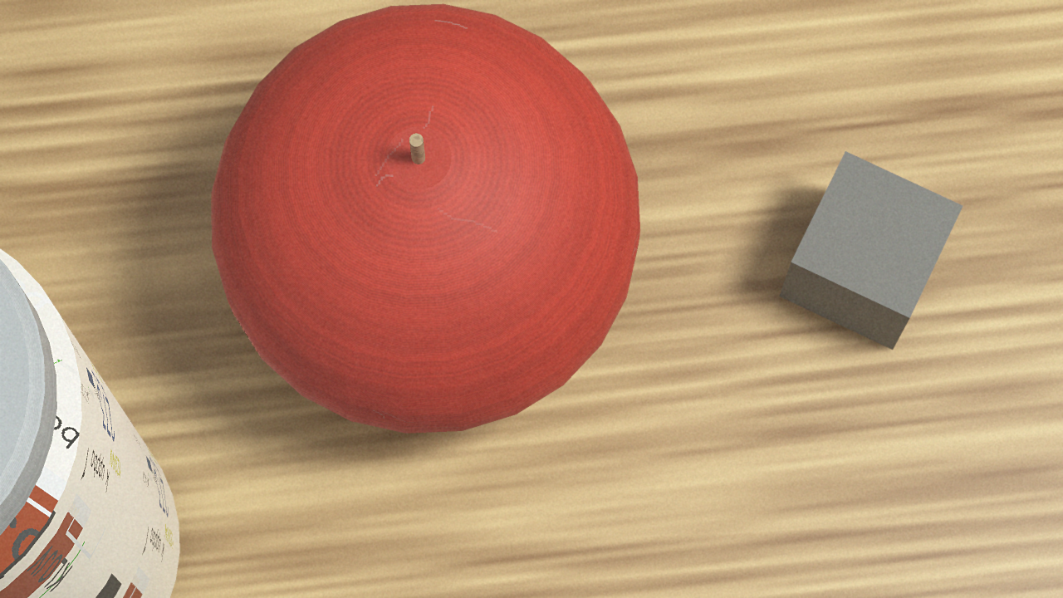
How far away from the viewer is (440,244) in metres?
0.486

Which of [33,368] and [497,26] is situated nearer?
[33,368]

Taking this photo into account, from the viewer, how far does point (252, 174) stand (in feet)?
1.641

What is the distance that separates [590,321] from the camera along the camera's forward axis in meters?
0.507

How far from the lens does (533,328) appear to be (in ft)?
1.629

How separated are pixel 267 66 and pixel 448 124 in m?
0.096

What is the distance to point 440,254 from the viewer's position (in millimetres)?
486

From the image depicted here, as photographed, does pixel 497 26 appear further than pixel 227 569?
No

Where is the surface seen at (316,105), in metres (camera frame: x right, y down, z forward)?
(-0.040, -0.036, 0.496)

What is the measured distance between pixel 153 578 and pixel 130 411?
0.052 m

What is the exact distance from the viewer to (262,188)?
0.497 meters

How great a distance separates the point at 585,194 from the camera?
19.61 inches

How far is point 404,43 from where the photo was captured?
0.501 metres

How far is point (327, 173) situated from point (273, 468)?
0.284 ft

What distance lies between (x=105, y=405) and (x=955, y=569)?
0.188 meters

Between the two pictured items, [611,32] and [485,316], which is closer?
[485,316]

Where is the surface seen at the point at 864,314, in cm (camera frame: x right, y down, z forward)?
(6.8, 0.3, 54.5)

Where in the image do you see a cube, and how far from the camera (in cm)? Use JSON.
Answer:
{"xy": [869, 250], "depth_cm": 53.7}
